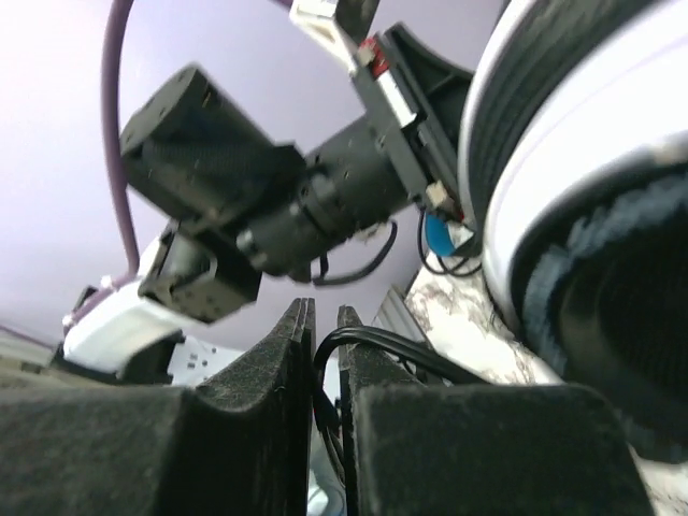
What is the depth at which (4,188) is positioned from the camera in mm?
549

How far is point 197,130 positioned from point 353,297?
2.041 ft

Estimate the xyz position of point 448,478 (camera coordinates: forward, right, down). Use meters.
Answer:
(0.029, 0.007, 0.015)

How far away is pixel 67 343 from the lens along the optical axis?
0.395 meters

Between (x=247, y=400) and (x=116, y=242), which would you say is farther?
(x=116, y=242)

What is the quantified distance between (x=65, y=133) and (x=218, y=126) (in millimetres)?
474

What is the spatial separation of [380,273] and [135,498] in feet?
2.504

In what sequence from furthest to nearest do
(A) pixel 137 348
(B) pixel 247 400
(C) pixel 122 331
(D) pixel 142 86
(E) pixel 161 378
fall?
(D) pixel 142 86 > (E) pixel 161 378 > (A) pixel 137 348 > (C) pixel 122 331 > (B) pixel 247 400

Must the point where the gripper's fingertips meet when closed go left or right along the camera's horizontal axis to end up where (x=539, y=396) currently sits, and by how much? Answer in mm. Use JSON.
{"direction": "right", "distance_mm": 21}

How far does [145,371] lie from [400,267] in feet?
1.572

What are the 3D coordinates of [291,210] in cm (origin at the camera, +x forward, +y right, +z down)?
(23.2, -3.0, -2.8)

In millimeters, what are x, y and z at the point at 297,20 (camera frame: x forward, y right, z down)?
(224, -27, -129)

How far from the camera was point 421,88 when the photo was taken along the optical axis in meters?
0.204

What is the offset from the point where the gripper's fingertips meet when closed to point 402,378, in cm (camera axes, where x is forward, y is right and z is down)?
(-6.8, 1.7, 0.3)

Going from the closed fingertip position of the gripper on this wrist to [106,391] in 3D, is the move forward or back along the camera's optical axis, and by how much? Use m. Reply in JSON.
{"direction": "back", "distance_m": 0.116}

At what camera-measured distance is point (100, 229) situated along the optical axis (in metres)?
0.597

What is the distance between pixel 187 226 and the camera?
0.802 ft

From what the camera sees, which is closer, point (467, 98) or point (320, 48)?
point (467, 98)

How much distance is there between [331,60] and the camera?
2.044ft

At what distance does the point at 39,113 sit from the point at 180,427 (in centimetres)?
65.3

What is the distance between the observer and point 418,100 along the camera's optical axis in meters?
0.199

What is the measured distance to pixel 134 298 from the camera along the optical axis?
1.024 ft

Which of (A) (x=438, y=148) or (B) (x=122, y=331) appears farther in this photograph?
(B) (x=122, y=331)

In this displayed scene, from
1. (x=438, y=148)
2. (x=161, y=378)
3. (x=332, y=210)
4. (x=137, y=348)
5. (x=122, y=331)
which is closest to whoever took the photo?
(x=438, y=148)

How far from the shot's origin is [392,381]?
0.080 m

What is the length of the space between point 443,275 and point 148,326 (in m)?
0.435

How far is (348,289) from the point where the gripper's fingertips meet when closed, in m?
0.642
